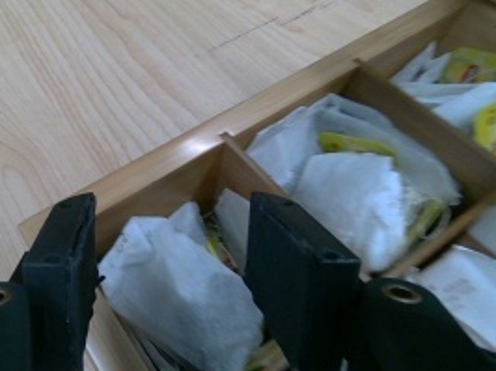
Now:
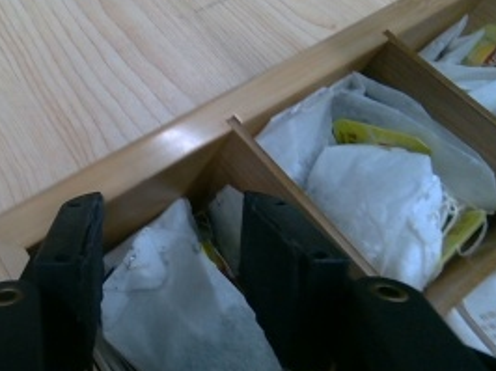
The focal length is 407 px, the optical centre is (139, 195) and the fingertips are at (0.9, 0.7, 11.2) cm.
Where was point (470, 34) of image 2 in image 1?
[439, 57]
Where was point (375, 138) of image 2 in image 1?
[352, 146]
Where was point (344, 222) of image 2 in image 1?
[322, 214]
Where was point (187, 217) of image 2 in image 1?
[195, 217]
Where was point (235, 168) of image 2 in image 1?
[232, 175]
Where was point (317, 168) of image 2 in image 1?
[305, 174]
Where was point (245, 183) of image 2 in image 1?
[240, 187]
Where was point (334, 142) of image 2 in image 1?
[320, 152]
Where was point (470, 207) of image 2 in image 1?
[432, 199]
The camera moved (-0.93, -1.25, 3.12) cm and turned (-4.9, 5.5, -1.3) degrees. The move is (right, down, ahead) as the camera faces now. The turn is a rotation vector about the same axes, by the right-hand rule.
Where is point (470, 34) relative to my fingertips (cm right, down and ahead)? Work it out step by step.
Match in image 1: (439, 57)
Lens distortion: small
Corrected for the turn = (439, 57) rotated by (4.9, -5.5, 1.3) degrees = (394, 34)
Parallax in x = 394 - 470 = -76 px
Pixels from centre = 394 - 139 = 255 px
Depth = (focal length · move right - pixels from centre · move ahead) / parallax = (407 · (-0.93) - 255 · 3.12) / (-76) = (-378.51 - 795.6) / (-76) = -1174.11 / (-76) = 15.4 cm
Right of the camera ≈ 12.7 cm
Down from the camera ≈ -6.2 cm
Offset = (right, down, depth) - fingertips = (12.7, -6.2, 15.4) - (0.9, 0.7, 11.2) = (11.8, -6.9, 4.2) cm
Between the fingers? no
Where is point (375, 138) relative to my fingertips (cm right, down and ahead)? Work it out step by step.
Match in image 1: (352, 146)
Lens distortion: small
Corrected for the turn = (352, 146) rotated by (4.9, -5.5, 1.3) degrees = (308, 117)
Parallax in x = 308 - 375 = -67 px
Pixels from centre = 308 - 139 = 169 px
Depth = (focal length · move right - pixels from centre · move ahead) / parallax = (407 · (-0.93) - 169 · 3.12) / (-67) = (-378.51 - 527.28) / (-67) = -905.79 / (-67) = 13.5 cm
Right of the camera = (x - centre x) · depth / focal length = (375 - 139) · 13.5 / 407 = 7.8 cm
Down from the camera = (y - centre y) · depth / focal length = (138 - 195) · 13.5 / 407 = -1.9 cm
Offset = (right, down, depth) - fingertips = (7.8, -1.9, 13.5) - (0.9, 0.7, 11.2) = (6.9, -2.6, 2.3) cm
Between the fingers? no
